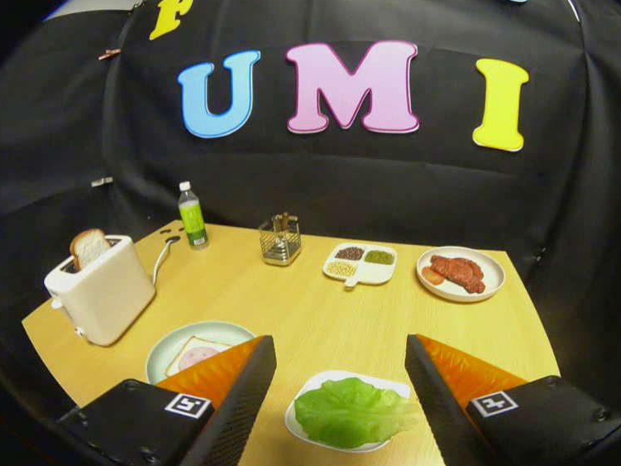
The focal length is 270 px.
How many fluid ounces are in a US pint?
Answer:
There are 16 US fluid ounces in a US pint.
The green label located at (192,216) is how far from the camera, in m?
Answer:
0.715 m.
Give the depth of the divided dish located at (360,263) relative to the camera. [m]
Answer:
0.598 m.
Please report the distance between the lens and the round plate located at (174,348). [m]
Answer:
0.367 m.
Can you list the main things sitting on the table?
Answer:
There is a white toaster with bread, a bottle with a green label, a metal basket, a divided dish, a plate of reddish-brown food, a plate with a slice of bread, and a dish with a green leaf.
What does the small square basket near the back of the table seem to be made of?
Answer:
It seems to be made of metal wire.
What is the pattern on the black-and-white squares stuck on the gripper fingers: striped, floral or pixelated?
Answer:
Pixelated
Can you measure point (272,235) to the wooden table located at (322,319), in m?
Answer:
0.258 m.
